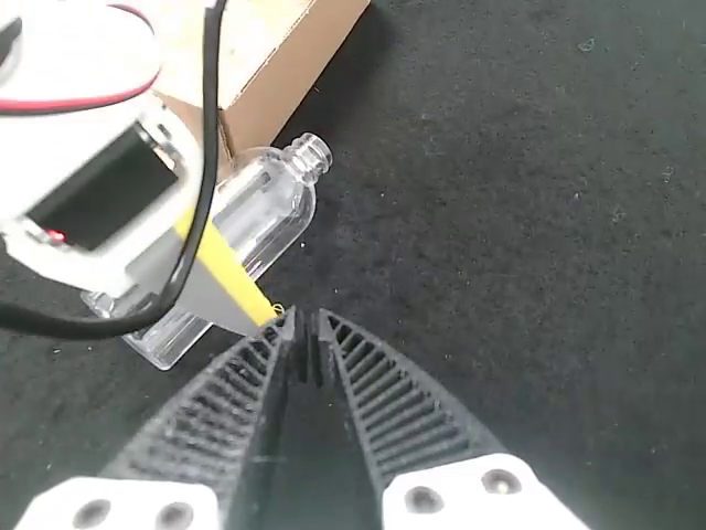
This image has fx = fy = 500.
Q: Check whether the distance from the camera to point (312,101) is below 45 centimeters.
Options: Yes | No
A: Yes
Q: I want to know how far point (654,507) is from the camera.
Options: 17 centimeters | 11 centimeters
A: 17 centimeters
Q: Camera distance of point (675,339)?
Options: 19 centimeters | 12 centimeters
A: 19 centimeters
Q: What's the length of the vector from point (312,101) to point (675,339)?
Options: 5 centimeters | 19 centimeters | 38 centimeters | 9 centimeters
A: 19 centimeters
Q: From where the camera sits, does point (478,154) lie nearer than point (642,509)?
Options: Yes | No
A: No
